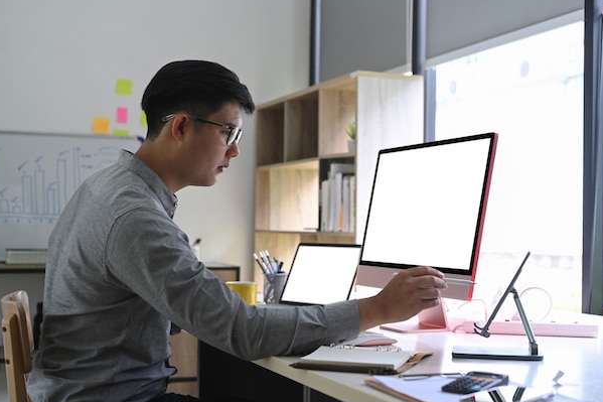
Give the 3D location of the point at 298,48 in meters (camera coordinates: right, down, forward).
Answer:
(-0.02, -0.97, 4.78)

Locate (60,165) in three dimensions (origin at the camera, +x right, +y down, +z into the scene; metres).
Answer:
(-1.32, -0.19, 4.15)

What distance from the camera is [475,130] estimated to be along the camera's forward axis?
3687mm

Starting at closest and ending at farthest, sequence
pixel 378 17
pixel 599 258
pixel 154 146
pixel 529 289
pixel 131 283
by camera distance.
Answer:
pixel 131 283, pixel 154 146, pixel 529 289, pixel 599 258, pixel 378 17

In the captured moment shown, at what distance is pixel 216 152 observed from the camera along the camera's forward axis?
1784 mm

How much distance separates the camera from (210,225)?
4.51 meters

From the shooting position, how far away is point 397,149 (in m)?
2.13

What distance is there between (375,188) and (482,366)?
79cm

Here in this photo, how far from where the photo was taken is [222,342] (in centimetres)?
144

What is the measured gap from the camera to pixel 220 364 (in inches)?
101

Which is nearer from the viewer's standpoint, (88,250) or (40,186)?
(88,250)

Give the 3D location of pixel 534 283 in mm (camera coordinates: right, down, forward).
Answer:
(1070, 380, 3461)

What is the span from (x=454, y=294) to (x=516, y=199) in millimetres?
1905

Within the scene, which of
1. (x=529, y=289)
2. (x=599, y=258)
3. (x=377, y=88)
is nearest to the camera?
(x=529, y=289)

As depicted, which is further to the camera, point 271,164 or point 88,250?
point 271,164

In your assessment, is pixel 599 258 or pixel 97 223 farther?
pixel 599 258

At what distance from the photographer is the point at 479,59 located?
357cm

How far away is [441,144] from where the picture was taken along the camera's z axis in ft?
6.45

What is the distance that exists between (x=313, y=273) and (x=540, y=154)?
1.41m

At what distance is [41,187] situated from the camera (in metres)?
4.10

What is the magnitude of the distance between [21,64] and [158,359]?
2.96m

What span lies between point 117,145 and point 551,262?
7.91 ft

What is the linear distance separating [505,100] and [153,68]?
2030mm
